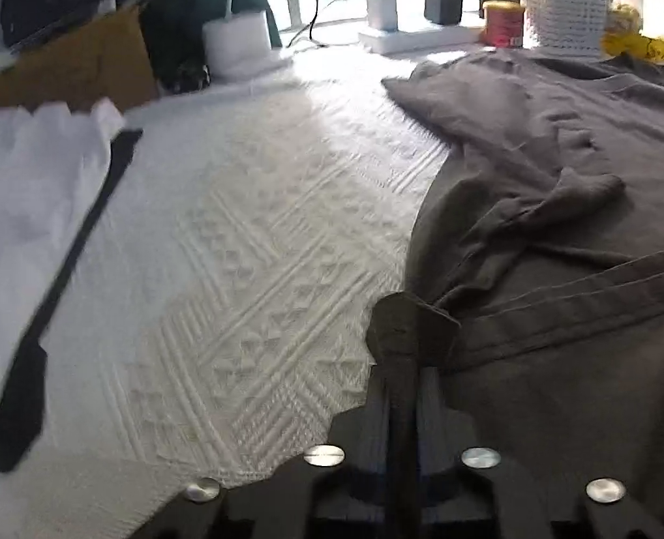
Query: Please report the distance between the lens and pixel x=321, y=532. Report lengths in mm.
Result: Pixel x=321, y=532 sits about 66 millimeters away.
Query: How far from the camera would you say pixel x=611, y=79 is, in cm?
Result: The camera is 29 centimeters from pixel x=611, y=79.
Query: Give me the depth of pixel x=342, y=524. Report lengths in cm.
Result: Around 7 centimeters.
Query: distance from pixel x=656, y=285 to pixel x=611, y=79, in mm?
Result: About 281 millimeters.
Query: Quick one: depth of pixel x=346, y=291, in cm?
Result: Roughly 17 centimeters.
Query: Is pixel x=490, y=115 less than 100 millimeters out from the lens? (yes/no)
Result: No.
